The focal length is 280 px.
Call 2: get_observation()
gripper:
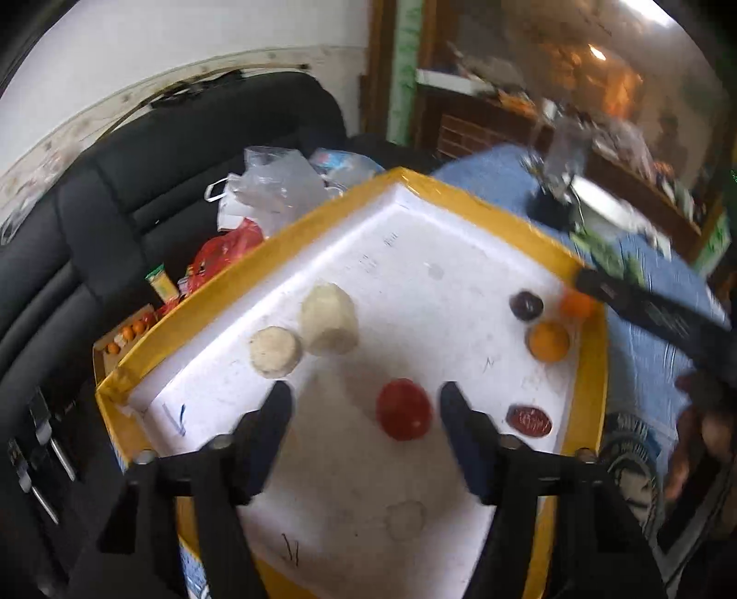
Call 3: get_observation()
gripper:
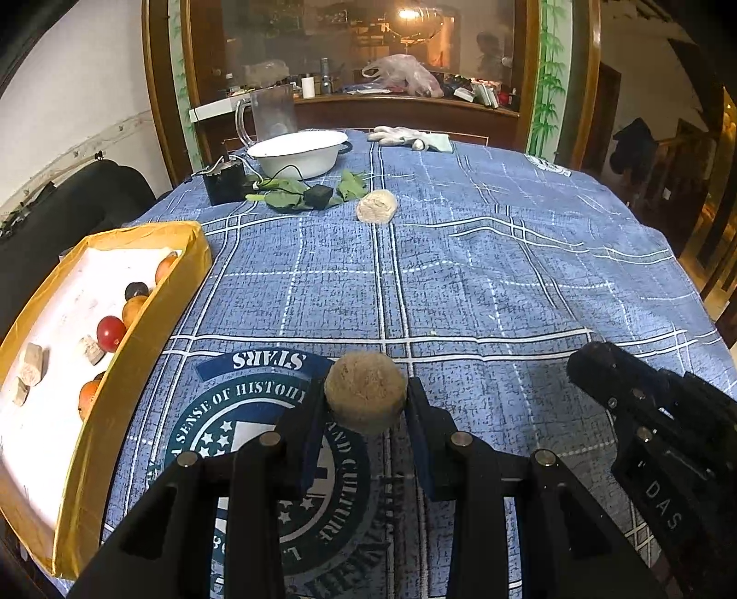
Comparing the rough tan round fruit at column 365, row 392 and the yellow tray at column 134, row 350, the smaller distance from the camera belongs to the rough tan round fruit.
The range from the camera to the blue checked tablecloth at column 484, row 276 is 222mm.
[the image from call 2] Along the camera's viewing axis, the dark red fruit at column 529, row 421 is 143mm out.
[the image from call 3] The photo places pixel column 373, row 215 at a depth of 268mm.
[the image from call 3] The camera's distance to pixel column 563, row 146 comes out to 776mm.
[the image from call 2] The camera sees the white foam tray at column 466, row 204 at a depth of 255mm.
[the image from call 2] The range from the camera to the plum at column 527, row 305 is 197mm.
